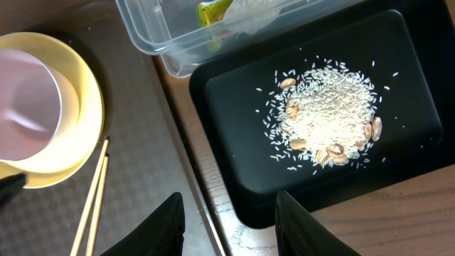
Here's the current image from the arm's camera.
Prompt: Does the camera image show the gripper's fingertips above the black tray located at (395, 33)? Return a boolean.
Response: False.

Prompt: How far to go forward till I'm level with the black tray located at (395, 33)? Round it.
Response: 22 centimeters forward.

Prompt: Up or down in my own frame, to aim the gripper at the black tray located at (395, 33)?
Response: It's up in the gripper's frame.

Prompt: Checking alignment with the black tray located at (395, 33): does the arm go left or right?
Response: The answer is right.

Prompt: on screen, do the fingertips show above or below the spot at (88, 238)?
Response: The fingertips appear above the spot at (88, 238) in the photo.

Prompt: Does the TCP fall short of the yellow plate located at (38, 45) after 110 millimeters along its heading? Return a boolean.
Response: True

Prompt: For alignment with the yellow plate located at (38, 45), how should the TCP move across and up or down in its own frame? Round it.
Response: It's 23 centimeters left and 5 centimeters up.

